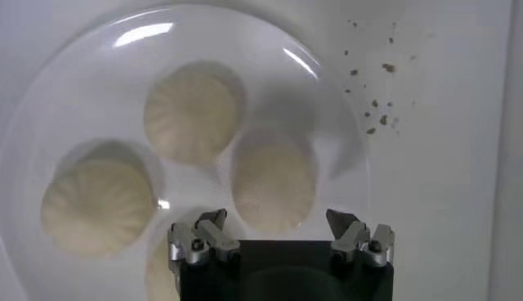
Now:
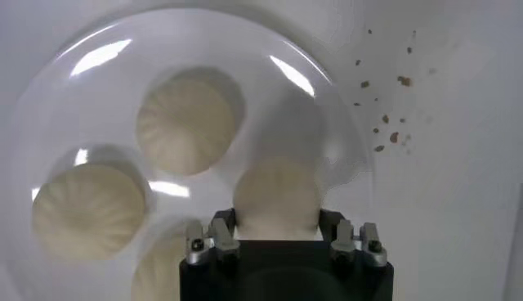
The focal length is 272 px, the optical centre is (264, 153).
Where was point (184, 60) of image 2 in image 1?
[186, 55]
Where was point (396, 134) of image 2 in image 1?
[385, 117]
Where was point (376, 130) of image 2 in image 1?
[367, 114]
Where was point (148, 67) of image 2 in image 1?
[151, 62]
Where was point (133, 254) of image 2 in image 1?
[142, 249]
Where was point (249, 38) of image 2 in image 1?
[248, 32]
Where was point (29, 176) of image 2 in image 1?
[34, 174]
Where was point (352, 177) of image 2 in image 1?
[350, 158]
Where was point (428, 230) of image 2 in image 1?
[420, 205]
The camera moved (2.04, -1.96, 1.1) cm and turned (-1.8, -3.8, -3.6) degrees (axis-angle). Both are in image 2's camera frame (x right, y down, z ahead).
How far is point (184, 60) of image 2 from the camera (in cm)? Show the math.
Same point in image 1: (186, 55)
Lens distortion: small
With the camera's turn undone = (186, 55) rotated by (1.8, 3.8, 3.6) degrees = (211, 43)
Disparity in x = 211 - 184 = 27 px
Pixels from centre = 211 - 264 = -53 px
Depth = (focal length * move right - pixels from centre * move ahead) / disparity = (272 * 2.04 - (-53) * 1.1) / 27 = (554.88 - (-58.3)) / 27 = 613.18 / 27 = 22.7 cm
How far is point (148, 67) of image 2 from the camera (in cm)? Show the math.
Same point in image 1: (151, 62)
Lens distortion: small
With the camera's turn undone = (151, 62) rotated by (1.8, 3.8, 3.6) degrees = (177, 48)
Disparity in x = 177 - 148 = 29 px
Pixels from centre = 177 - 264 = -87 px
Depth = (focal length * move right - pixels from centre * move ahead) / disparity = (272 * 2.04 - (-87) * 1.1) / 29 = (554.88 - (-95.7)) / 29 = 650.58 / 29 = 22.4 cm
